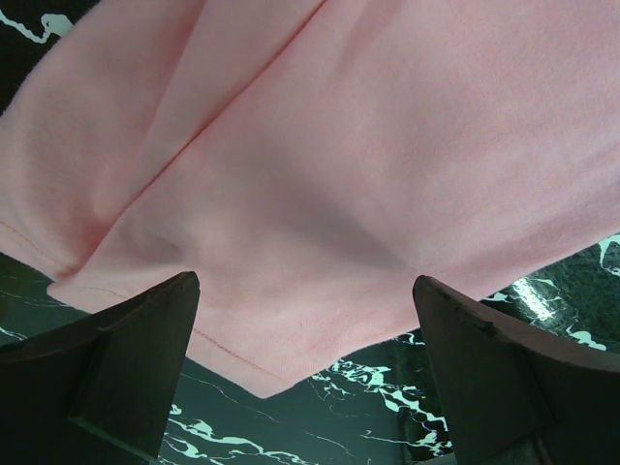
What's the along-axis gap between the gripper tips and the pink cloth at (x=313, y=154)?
20 mm
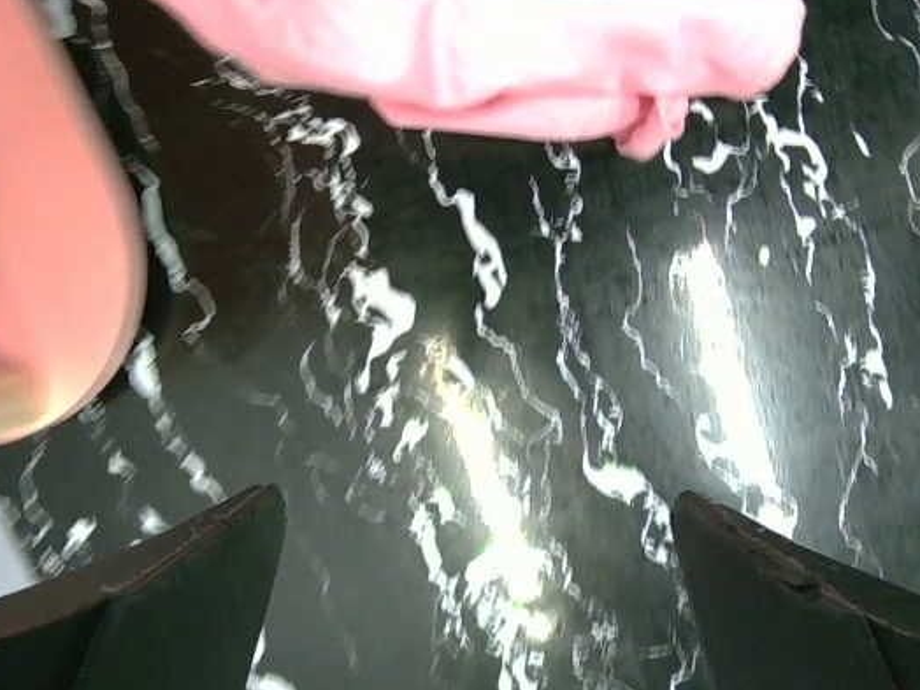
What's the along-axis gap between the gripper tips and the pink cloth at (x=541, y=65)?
170 mm
